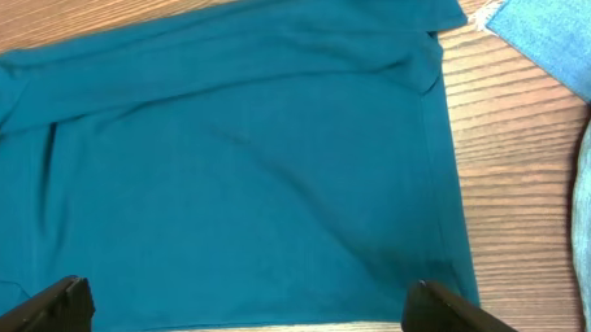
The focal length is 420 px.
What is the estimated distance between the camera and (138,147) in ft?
1.50

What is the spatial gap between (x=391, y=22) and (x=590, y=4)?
151 mm

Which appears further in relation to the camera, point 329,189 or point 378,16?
point 329,189

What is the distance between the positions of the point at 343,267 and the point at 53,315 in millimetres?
354

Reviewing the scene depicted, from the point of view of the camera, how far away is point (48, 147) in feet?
1.59

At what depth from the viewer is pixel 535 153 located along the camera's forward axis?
0.37 metres

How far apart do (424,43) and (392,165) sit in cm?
11.1

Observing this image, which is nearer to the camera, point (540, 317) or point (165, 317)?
point (540, 317)

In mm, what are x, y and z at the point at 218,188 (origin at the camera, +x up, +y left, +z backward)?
(-24, 81, -436)

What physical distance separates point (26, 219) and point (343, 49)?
42.8 cm

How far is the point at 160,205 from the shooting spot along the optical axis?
0.45 meters

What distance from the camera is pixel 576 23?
360mm

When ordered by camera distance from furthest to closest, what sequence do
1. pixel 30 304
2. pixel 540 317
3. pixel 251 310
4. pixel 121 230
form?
pixel 121 230
pixel 251 310
pixel 540 317
pixel 30 304

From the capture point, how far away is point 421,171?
393 mm

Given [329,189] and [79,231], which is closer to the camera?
[329,189]

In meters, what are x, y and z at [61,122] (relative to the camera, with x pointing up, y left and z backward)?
(0.052, 0.283, -0.479)

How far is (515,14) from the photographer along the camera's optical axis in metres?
0.37

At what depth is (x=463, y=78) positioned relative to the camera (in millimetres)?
384

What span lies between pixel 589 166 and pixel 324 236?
215 mm

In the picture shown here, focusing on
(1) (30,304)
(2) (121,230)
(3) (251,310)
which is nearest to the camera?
(1) (30,304)

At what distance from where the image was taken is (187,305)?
0.45m

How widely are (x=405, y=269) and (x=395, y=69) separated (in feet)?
0.60

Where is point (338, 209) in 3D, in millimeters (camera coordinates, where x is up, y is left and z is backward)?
(-41, -39, -411)
